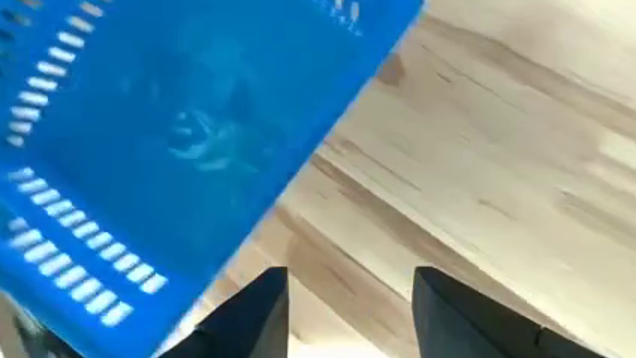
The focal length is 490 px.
Query: Okay, how far behind the spot at (45, 159) does the spot at (593, 258) sit?
Result: 61 mm
Query: Estimate, in the real 3D scene, the distance from the spot at (60, 165) to the spot at (45, 159).
Result: 5 mm
Query: I'd like to know which is nearer the camera: the spot at (611, 325) or the spot at (286, 234).
Result: The spot at (611, 325)
Query: depth of the spot at (620, 152)
Result: 198 mm
Query: Nearer to camera: the spot at (60, 165), or the spot at (620, 346)?
Result: The spot at (60, 165)
Query: If you stretched a string from the spot at (593, 258) straight to the spot at (620, 152), how long would it be?
Result: 48 mm
Query: The spot at (620, 346) to the spot at (611, 325), how far?
Result: 10 mm
